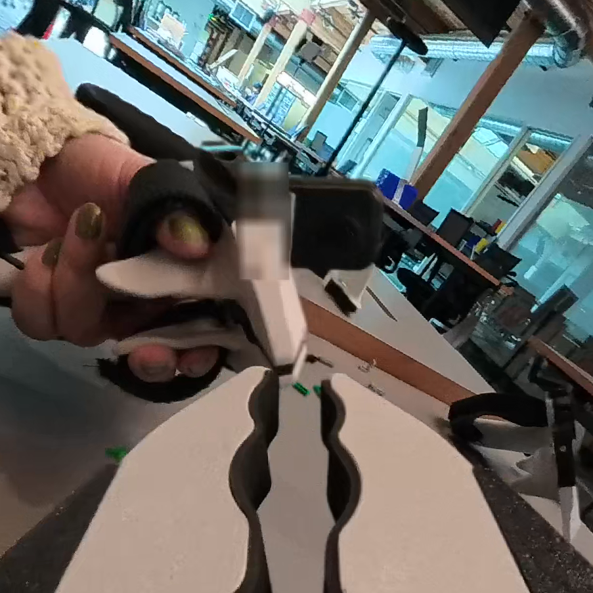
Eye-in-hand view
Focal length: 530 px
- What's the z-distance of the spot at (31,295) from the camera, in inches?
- 8 inches.
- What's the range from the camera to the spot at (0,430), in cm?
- 20 centimetres.
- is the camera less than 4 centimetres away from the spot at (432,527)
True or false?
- False.
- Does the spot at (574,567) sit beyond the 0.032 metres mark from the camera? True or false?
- True.
